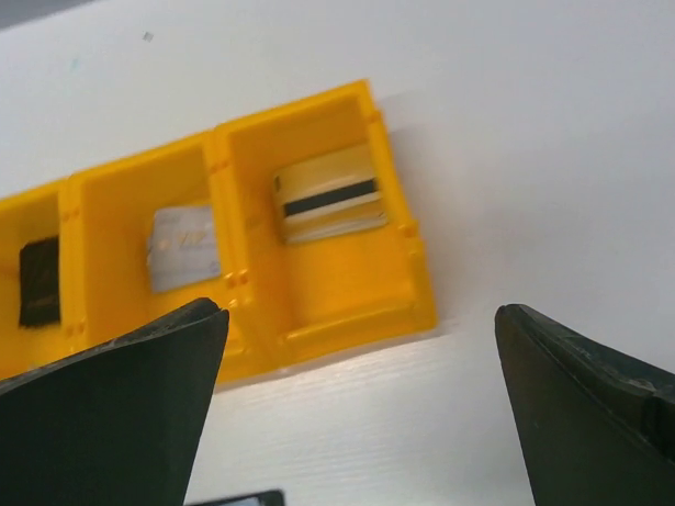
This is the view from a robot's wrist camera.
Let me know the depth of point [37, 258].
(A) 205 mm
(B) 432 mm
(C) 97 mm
(B)
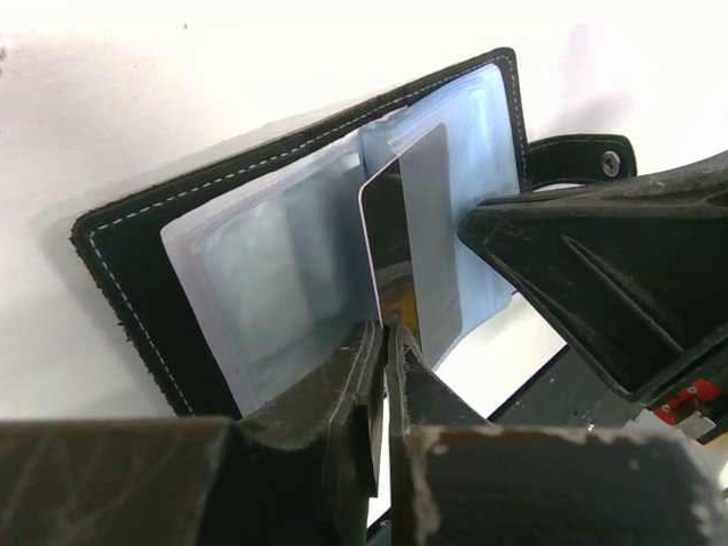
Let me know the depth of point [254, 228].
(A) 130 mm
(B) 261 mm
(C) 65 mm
(A)
